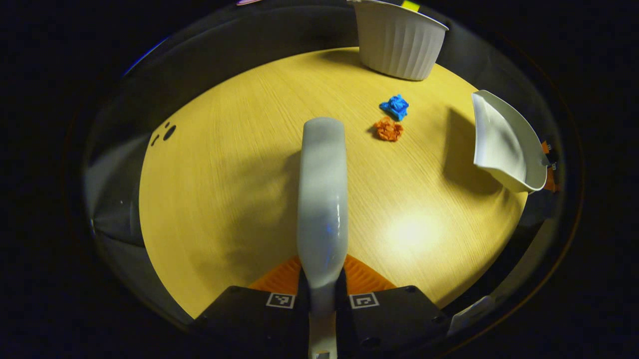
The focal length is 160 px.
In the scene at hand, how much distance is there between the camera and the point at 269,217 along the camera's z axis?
0.165 metres

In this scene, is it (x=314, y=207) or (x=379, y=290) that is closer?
(x=379, y=290)

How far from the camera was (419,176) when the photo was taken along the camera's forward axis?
0.166 meters

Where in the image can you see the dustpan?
(501,144)

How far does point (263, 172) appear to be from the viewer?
0.608 ft

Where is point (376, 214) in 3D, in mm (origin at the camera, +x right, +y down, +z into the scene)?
(59, 37, 156)

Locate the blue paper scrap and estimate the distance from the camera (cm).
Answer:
(394, 107), 18.9 cm

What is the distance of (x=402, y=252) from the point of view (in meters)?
0.137

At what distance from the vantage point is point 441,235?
5.39 inches

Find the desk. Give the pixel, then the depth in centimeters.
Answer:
[225,175], 19.0 centimeters

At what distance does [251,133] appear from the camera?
0.210 metres

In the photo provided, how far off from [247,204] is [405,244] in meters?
0.183

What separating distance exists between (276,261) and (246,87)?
14.53 inches

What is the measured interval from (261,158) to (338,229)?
0.145 metres

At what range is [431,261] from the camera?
0.128 metres

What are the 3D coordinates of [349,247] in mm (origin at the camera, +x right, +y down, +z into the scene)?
(31, 74, 146)

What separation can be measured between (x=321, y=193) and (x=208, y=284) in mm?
217

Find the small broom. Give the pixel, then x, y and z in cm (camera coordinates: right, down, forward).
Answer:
(322, 189), at (0.2, 0.5, 10.7)

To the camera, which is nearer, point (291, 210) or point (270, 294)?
point (270, 294)

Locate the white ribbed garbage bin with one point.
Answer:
(399, 37)

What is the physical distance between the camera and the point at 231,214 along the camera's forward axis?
0.557ft

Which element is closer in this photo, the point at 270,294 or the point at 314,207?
the point at 270,294

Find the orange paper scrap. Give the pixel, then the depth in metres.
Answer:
(389,129), 0.171 metres
